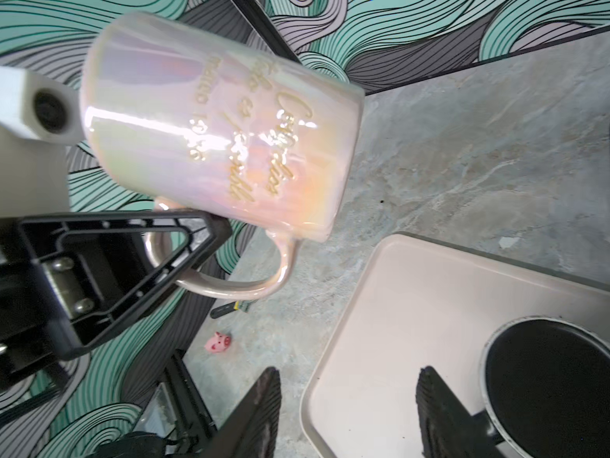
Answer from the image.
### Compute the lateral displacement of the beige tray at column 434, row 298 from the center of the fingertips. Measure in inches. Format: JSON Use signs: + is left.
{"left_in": -4.2}

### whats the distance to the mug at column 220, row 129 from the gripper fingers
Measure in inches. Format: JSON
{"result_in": 4.2}

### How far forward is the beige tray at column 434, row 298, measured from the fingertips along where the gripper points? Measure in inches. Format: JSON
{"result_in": 7.4}

